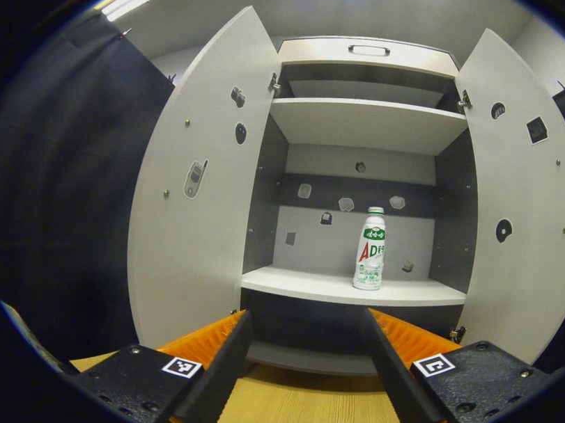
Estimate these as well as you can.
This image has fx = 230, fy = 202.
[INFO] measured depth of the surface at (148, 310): 191 millimetres
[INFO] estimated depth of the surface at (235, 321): 132 millimetres
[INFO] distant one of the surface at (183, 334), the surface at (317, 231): The surface at (317, 231)
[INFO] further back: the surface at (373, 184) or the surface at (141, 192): The surface at (373, 184)
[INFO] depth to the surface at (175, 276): 245 millimetres
